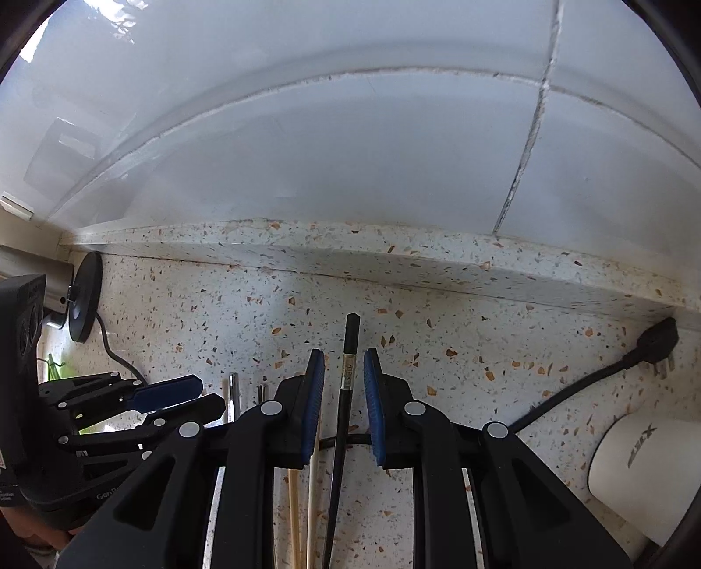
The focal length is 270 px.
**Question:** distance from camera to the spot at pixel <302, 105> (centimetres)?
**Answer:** I'd estimate 6.1 centimetres.

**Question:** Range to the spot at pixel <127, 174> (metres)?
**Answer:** Roughly 0.104 metres from the viewpoint.

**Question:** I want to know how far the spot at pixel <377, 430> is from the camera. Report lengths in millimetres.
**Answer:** Depth: 76 millimetres.

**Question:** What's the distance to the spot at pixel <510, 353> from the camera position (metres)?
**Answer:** About 0.133 metres from the camera.

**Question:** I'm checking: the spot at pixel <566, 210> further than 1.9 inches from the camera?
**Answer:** Yes.

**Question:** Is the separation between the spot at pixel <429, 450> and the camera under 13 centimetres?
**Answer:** Yes.

